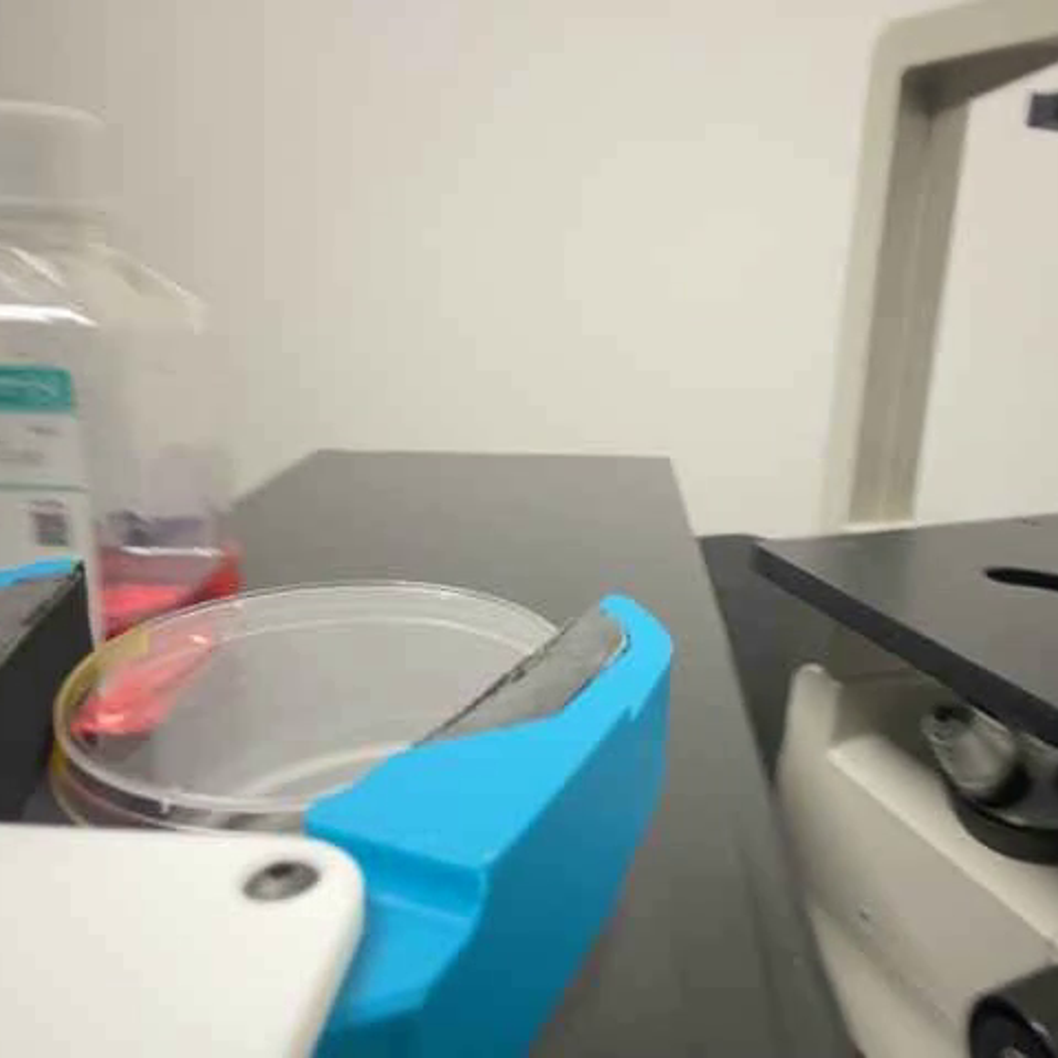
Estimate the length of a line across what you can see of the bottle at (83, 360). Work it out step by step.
True size ≈ 11.9 cm
Opposite edges: (83, 113), (83, 560)
Size in the image = 560 - 113 = 447 px
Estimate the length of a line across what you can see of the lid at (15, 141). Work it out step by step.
True size ≈ 2.6 cm
Opposite edges: (12, 205), (18, 101)
Size in the image = √((18 - 12)² + (205 - 101)²) = 104 px
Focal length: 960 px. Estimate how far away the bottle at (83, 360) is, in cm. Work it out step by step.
Distance = focal length × true size / size in the image = 960 × 11.9 / 447 = 25.6 cm
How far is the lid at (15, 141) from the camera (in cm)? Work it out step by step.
Distance = focal length × true size / size in the image = 960 × 2.6 / 104 = 24.0 cm
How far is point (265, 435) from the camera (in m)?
1.049
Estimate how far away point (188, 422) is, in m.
0.289
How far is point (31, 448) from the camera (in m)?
0.248
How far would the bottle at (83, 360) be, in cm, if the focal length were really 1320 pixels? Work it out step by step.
Distance = focal length × true size / size in the image = 1320 × 11.9 / 447 = 35.1 cm
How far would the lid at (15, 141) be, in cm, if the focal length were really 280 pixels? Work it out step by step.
Distance = focal length × true size / size in the image = 280 × 2.6 / 104 = 7.0 cm
